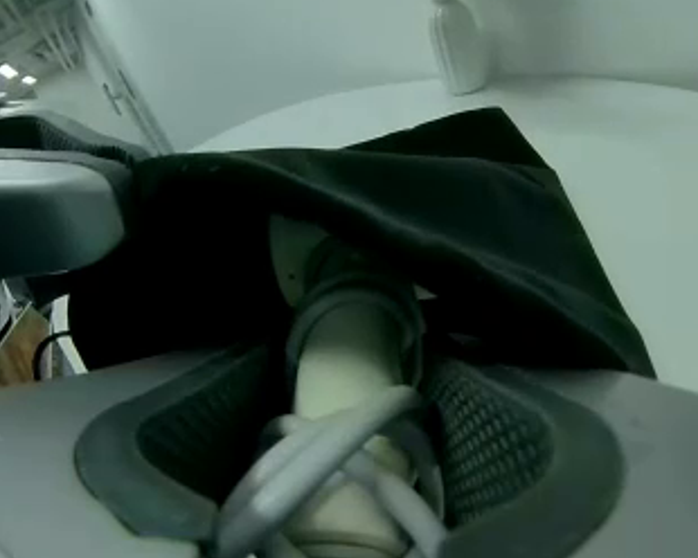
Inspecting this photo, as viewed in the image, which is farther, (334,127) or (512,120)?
(334,127)

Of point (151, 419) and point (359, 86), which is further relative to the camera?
point (359, 86)

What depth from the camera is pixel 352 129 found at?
44.3 cm

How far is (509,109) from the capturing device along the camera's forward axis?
12.75 inches

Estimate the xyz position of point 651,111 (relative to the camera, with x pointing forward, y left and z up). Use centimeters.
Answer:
(23.5, -29.5, 13.5)

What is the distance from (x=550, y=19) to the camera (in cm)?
27.8

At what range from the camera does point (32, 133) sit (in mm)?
96

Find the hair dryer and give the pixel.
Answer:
(350, 361)

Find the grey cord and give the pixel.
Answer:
(316, 534)

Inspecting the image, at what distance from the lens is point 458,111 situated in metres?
0.365

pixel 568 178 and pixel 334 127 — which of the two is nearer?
pixel 568 178

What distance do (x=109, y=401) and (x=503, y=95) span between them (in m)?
0.441

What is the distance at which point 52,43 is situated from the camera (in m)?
1.923

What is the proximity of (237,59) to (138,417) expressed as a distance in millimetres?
990

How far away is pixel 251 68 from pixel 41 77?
3.112 meters

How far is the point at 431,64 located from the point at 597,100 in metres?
0.257

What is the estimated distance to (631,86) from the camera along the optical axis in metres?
0.266

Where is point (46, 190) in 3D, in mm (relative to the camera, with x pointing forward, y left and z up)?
(61, 69, 15)

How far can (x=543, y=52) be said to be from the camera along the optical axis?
0.317m
